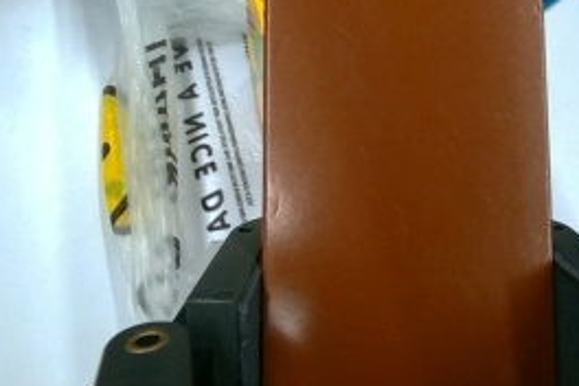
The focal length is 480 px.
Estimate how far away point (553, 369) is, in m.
0.08
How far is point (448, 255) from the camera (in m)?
0.08
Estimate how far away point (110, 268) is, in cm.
27.9
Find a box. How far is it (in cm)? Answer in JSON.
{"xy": [406, 119], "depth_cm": 7.9}
